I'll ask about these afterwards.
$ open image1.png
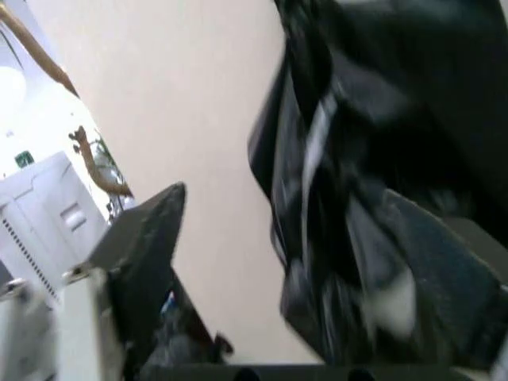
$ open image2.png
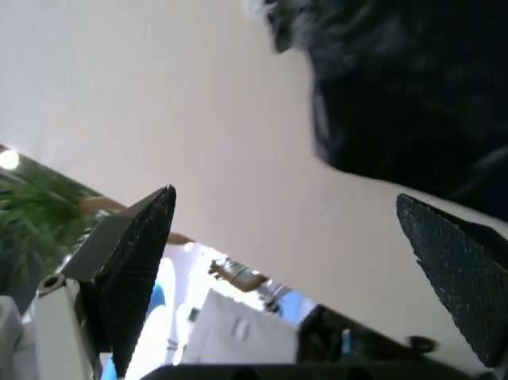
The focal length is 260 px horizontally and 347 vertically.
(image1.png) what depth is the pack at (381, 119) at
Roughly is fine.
~29 centimeters
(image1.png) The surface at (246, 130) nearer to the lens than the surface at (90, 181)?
yes
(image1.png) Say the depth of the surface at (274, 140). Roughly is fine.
~38 centimeters
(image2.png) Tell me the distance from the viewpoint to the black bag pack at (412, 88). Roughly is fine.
~29 centimeters
